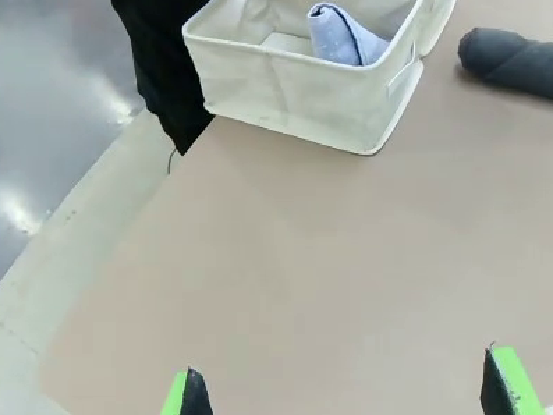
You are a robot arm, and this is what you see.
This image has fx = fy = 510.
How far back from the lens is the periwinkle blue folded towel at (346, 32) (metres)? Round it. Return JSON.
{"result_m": 0.56}
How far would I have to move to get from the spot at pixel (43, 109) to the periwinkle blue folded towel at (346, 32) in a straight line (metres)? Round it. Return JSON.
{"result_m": 2.16}
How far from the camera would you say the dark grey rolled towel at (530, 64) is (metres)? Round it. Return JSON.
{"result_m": 0.63}
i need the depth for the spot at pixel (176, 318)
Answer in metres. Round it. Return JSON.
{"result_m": 0.55}
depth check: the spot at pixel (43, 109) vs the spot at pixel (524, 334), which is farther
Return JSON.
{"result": "spot at pixel (43, 109)"}
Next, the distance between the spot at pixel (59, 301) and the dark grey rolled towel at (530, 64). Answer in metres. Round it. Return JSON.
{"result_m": 1.58}
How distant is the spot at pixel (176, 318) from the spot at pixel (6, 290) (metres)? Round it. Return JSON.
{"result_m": 1.45}
